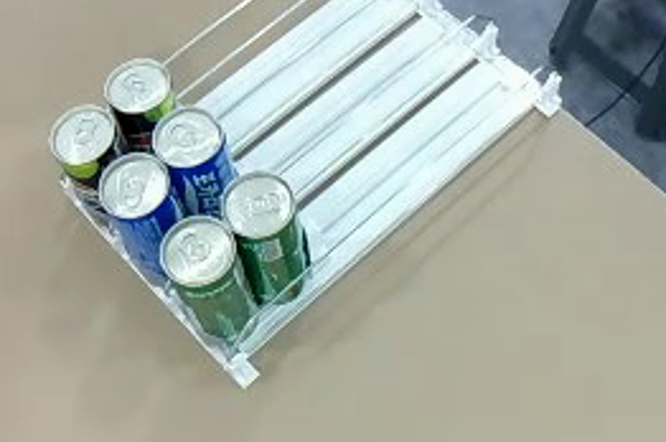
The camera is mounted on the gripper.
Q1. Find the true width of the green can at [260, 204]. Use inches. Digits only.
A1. 1.8

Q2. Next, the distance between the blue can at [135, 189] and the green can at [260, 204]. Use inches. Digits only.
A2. 3.5

